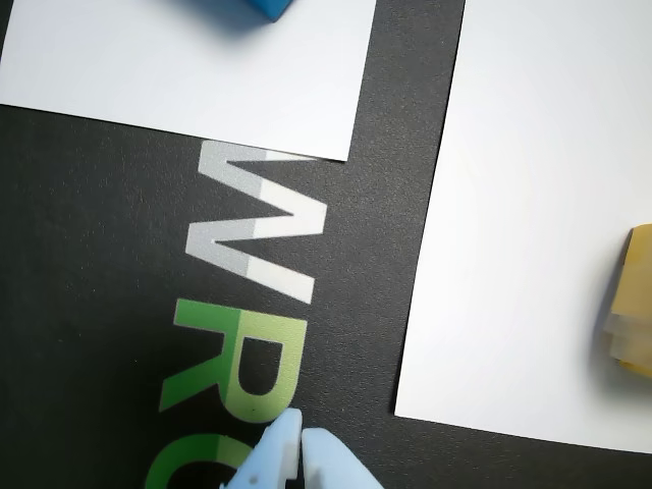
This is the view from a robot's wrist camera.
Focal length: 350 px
What's the distance from my viewpoint to the spot at (x=453, y=160) (cm)?

11.5 cm

Taking depth into account, what's the distance between the spot at (x=453, y=160) and the spot at (x=209, y=395) (cm)?

11.0 cm

From this vantage point, how far off is the spot at (x=272, y=317) (cm)?

11.5 cm

depth from camera for the spot at (x=261, y=299)
[cm]

11.5 cm

Can you tell how far the spot at (x=171, y=378) is from the camera (cm)?

11.4 cm

